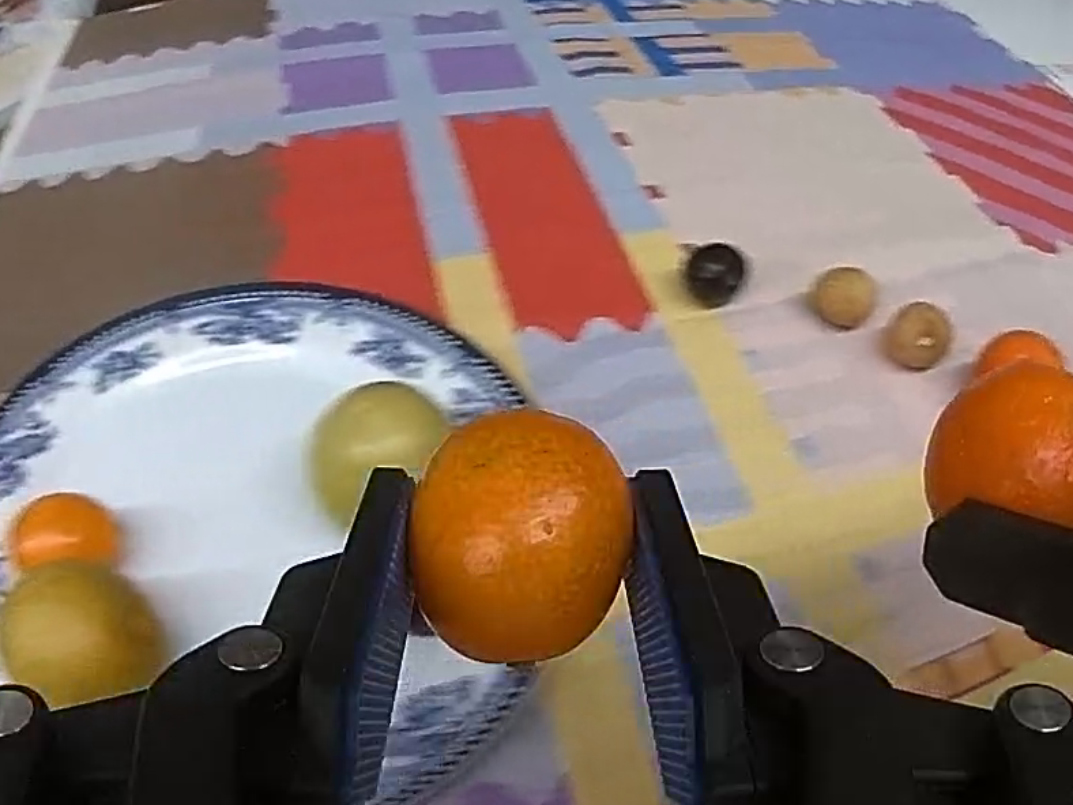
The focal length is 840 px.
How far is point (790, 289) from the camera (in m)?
0.357
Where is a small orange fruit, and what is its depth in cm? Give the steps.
Pixel: (524, 508)
Opposite edges: (409, 535), (632, 535)
Apparent size = 632 - 409 = 223 px
Real size ≈ 3.0 cm
Depth = focal length * real size / apparent size = 840 * 3.0 / 223 = 11.3 cm
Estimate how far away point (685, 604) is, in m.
0.088
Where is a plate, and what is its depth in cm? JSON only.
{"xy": [184, 410], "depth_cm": 29.1}
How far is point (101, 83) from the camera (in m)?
0.498
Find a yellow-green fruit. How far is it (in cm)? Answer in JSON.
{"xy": [78, 631], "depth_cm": 18.1}
